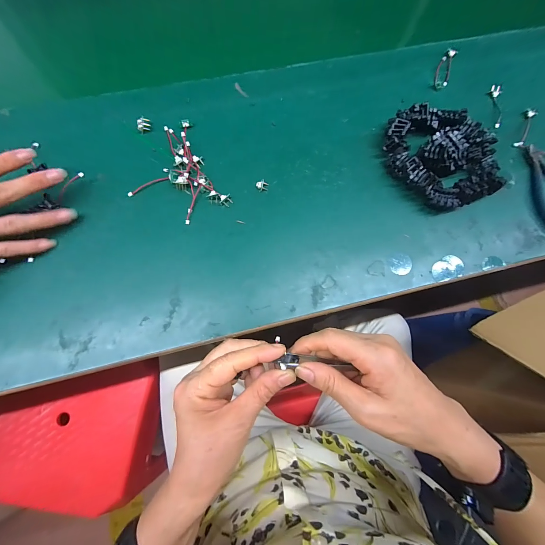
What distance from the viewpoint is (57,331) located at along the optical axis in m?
0.281

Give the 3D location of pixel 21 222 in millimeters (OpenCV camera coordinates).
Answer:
(-255, -51, 267)

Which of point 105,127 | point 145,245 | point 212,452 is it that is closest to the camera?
point 212,452

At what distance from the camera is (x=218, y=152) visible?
33.9cm

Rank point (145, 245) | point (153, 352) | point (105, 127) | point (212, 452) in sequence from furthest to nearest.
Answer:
point (105, 127)
point (145, 245)
point (153, 352)
point (212, 452)

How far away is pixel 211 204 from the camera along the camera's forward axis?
0.320 m

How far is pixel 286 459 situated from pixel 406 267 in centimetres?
27.6

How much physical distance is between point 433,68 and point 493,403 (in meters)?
0.543

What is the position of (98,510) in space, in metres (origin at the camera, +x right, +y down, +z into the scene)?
(-0.312, 0.427, 0.471)

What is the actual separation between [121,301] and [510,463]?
0.383m

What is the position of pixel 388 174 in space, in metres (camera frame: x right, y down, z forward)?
(0.152, -0.128, 0.345)

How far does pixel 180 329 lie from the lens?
11.33 inches

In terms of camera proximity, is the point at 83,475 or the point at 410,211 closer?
the point at 410,211

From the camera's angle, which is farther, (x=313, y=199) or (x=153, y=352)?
(x=313, y=199)

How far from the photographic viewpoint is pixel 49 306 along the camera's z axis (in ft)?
0.942

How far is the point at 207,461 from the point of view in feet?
0.652

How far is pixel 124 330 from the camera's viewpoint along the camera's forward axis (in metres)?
0.284

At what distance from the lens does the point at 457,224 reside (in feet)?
1.089

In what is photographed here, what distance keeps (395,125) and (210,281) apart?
0.978ft

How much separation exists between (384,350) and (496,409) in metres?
0.400

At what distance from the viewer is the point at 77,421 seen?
1.637 feet

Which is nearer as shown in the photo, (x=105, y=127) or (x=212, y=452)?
(x=212, y=452)

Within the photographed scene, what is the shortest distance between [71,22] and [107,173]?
80.12 inches
